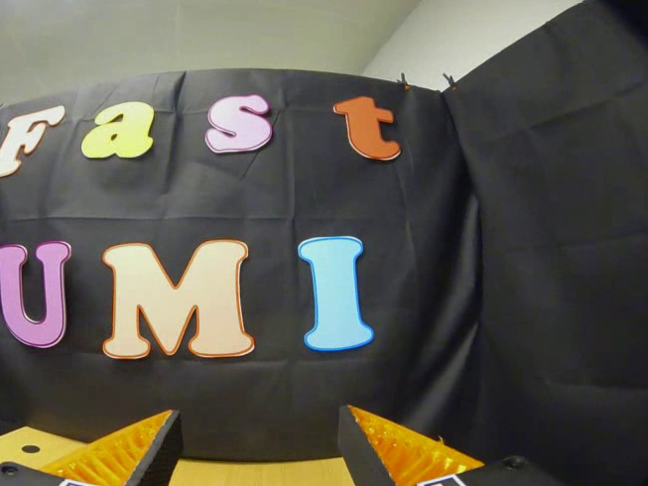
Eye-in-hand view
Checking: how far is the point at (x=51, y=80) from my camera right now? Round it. 144 cm
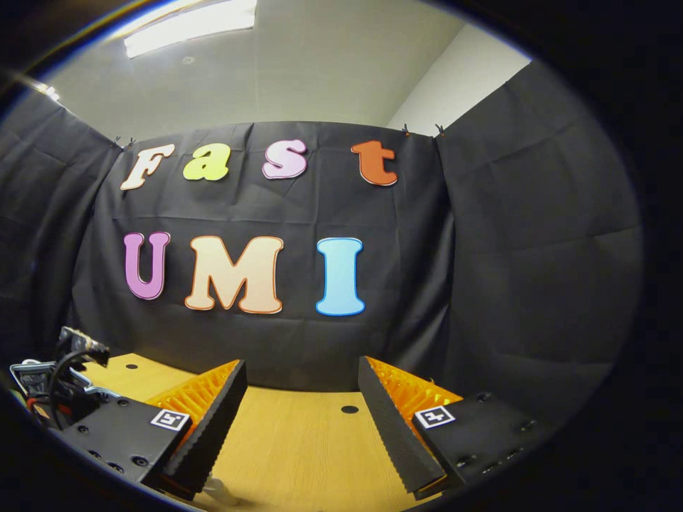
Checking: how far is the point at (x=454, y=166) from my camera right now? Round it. 91 cm
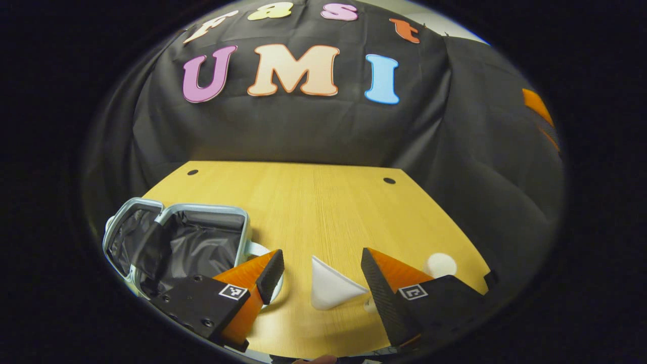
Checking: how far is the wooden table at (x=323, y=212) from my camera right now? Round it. 43 cm
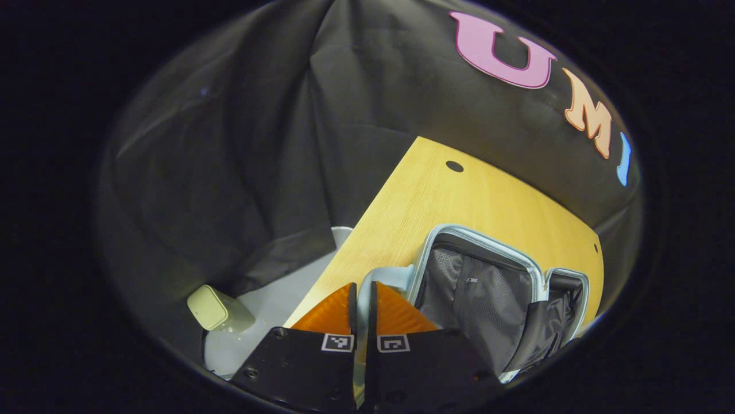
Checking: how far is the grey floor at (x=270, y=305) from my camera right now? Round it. 65 cm
